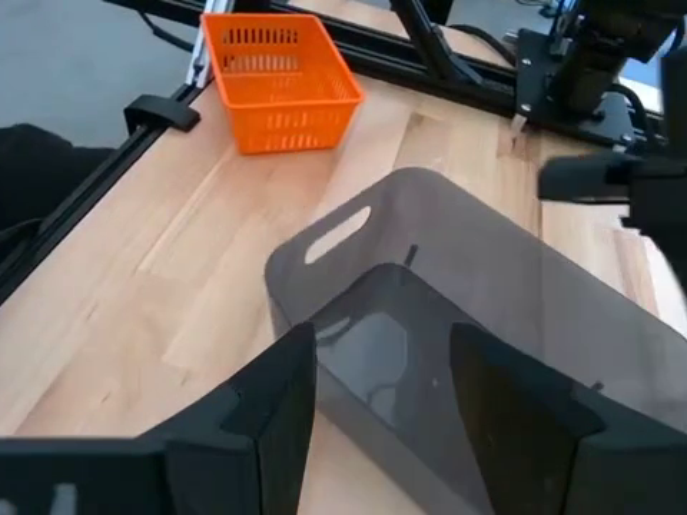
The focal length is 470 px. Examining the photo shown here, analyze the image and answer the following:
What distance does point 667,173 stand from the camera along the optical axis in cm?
18.1

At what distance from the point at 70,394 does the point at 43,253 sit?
0.105 m

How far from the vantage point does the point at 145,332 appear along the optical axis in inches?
11.03

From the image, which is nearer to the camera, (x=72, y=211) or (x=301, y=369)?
(x=301, y=369)

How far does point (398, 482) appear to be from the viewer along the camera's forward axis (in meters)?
0.245

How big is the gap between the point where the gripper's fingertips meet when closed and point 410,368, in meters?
0.194

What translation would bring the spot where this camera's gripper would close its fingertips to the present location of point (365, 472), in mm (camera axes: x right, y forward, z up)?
(1, 139, -97)

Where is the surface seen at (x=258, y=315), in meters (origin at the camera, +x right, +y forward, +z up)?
(-0.055, 0.299, -0.037)

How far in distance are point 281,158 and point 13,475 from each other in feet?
1.248

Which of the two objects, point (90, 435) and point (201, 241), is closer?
point (90, 435)

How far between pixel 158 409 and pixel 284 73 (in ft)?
1.174

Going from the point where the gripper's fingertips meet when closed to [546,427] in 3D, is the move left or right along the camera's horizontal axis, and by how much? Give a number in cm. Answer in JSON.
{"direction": "right", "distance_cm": 1.8}

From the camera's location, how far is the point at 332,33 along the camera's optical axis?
535 millimetres

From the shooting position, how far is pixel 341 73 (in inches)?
15.98

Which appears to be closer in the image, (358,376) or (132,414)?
(132,414)

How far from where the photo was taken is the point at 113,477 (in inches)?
1.38

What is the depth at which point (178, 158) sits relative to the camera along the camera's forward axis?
0.381 m

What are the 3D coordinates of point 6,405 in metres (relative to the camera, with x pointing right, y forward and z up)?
(-0.177, 0.242, -0.078)

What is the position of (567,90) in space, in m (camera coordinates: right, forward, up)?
(0.230, 0.473, 0.171)

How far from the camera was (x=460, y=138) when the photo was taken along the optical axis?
1.511 feet

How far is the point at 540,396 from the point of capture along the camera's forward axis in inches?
2.67

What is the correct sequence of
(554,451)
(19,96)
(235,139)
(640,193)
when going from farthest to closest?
(19,96) → (235,139) → (640,193) → (554,451)

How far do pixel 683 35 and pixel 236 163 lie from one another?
1.320 ft

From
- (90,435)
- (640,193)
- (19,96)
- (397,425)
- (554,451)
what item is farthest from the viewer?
(19,96)

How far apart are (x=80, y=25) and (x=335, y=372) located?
7.329 ft

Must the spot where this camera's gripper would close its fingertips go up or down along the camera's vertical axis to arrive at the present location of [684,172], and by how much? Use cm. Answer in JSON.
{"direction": "up", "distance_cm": 5.2}

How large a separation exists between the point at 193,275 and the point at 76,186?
0.123 metres
